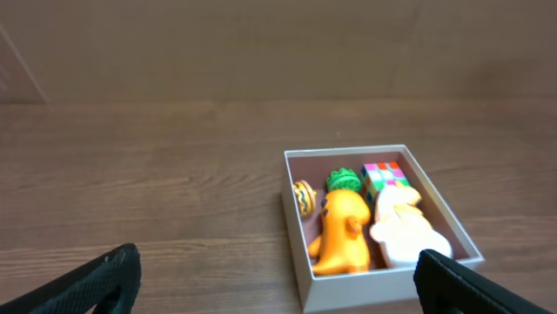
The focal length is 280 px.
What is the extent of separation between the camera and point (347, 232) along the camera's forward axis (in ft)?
1.139

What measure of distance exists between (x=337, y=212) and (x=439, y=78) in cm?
52.4

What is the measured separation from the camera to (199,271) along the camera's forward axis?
0.368 metres

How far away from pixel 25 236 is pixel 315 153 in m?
0.425

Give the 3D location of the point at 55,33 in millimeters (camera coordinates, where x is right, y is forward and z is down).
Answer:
(-422, 528, -234)

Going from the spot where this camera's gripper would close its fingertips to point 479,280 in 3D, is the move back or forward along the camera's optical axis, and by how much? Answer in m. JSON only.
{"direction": "back", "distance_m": 0.025}

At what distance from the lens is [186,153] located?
1.737ft

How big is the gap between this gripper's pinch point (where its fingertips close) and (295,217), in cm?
25.3

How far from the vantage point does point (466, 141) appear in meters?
0.597

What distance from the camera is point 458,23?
23.76 inches

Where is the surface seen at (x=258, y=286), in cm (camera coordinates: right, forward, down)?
(-2.7, 35.7, 16.3)

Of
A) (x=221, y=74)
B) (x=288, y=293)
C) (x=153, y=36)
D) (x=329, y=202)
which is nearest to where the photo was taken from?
(x=288, y=293)

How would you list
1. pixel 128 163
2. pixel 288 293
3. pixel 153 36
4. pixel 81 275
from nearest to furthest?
1. pixel 81 275
2. pixel 288 293
3. pixel 128 163
4. pixel 153 36

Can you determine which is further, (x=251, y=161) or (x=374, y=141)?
(x=374, y=141)

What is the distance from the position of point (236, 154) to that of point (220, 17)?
10.44 inches

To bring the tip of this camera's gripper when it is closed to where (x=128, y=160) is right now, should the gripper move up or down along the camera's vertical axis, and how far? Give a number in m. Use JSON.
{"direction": "up", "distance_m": 0.028}

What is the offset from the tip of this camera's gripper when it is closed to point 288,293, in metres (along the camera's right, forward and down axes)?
(0.013, 0.258, 0.136)

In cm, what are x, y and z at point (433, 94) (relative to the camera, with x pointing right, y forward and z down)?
(39.9, 72.4, -16.3)

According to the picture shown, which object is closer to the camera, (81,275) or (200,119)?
(81,275)

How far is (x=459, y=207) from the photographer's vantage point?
1.530 feet

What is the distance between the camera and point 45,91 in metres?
0.605

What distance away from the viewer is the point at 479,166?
21.34 inches

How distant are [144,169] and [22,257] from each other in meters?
0.197

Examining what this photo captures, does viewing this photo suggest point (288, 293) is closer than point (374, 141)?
Yes

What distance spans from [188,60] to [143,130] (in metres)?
0.173

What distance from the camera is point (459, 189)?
0.496 m

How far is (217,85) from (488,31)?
61.9 cm
